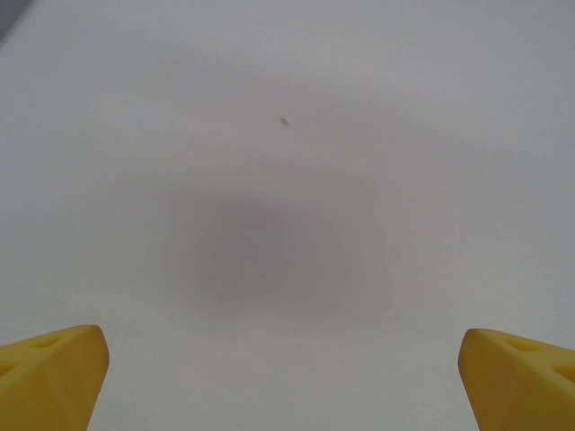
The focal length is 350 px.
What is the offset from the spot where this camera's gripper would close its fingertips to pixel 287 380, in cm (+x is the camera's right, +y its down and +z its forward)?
(-0.1, 5.6, 10.0)

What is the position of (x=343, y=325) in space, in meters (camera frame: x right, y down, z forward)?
(0.035, 0.065, 0.207)

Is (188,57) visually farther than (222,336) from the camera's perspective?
Yes

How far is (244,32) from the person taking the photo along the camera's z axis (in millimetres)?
286

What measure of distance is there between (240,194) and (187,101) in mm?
84

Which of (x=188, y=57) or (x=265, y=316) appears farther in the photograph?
(x=188, y=57)

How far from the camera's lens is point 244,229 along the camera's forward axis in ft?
0.735

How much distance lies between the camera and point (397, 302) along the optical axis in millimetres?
215

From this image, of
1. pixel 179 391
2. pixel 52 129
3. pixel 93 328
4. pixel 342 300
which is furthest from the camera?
pixel 52 129

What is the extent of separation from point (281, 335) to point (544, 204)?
207 millimetres

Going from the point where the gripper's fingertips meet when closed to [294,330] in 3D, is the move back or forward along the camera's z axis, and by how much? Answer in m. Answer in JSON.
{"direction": "forward", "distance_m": 0.110}

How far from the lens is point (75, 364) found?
80mm

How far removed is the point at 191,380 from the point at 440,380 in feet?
0.459

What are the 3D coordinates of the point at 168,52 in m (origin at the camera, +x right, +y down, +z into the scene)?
(-0.090, -0.127, 0.272)

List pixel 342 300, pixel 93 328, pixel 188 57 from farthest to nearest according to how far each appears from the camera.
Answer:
1. pixel 188 57
2. pixel 342 300
3. pixel 93 328

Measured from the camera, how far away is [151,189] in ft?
0.751

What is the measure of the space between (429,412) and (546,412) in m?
0.150

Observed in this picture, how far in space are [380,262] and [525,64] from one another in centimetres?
22.9

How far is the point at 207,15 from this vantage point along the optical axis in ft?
0.953

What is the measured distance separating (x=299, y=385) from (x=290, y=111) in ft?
0.602

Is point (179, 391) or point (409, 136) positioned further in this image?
point (409, 136)

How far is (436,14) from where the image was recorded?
0.313 meters

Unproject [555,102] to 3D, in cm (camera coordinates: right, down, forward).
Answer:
(22.2, -9.2, 28.5)

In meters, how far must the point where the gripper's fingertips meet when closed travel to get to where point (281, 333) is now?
0.114

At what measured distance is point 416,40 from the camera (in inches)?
11.77

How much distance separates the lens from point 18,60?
10.14 inches

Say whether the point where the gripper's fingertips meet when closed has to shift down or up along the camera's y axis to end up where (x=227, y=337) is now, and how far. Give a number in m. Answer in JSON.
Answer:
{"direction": "down", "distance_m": 0.034}
